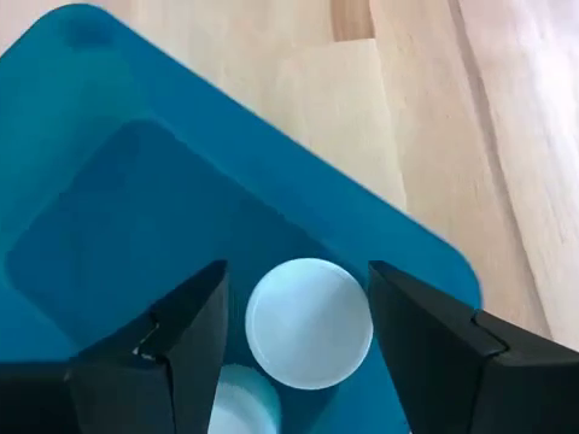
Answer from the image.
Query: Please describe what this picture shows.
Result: The picture shows two black gripper fingers positioned on either side of a round white object inside a blue container, with another whitish round object nearby and a wooden surface beneath.
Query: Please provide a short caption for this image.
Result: Gripper reaching into a blue container
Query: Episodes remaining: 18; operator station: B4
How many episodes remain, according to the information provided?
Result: There are 18 episodes remaining.
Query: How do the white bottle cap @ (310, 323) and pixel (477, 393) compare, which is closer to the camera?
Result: pixel (477, 393)
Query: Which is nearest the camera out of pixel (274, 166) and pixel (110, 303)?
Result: pixel (274, 166)
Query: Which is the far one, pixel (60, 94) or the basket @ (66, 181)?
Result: basket @ (66, 181)
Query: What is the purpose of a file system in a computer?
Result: A file system organises how data is stored on and retrieved from a storage device.
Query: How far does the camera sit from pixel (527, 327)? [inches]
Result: 7.1
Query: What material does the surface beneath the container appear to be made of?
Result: The surface appears to be made of light-coloured wood.
